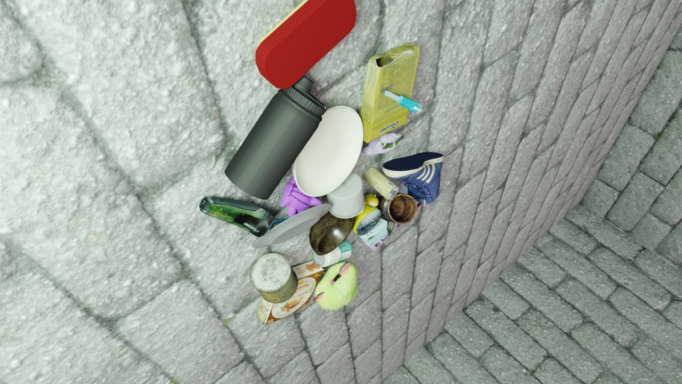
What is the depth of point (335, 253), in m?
1.192
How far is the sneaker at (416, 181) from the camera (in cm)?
119.8
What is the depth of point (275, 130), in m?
0.747
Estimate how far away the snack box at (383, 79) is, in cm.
95.4
